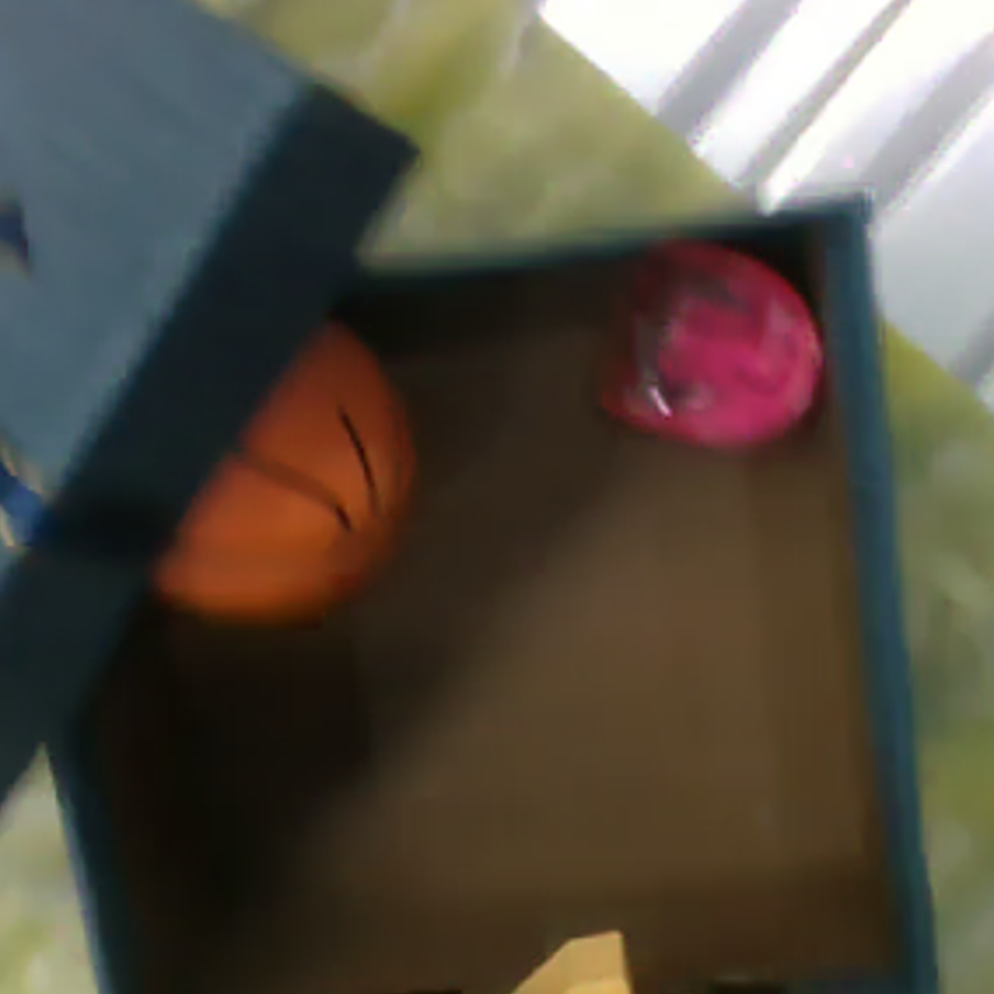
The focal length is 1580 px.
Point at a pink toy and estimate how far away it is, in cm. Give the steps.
Location: (715, 383)
Opposite edges: (700, 442), (747, 255)
Apparent size = sqrt((747 - 700)^2 + (442 - 255)^2) = 193 px
Real size: about 3.9 cm
Distance from the camera = focal length * real size / apparent size = 1580 * 3.9 / 193 = 31.9 cm
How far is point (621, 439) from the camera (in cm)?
34.2
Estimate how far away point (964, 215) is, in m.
0.34
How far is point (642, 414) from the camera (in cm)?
33.3
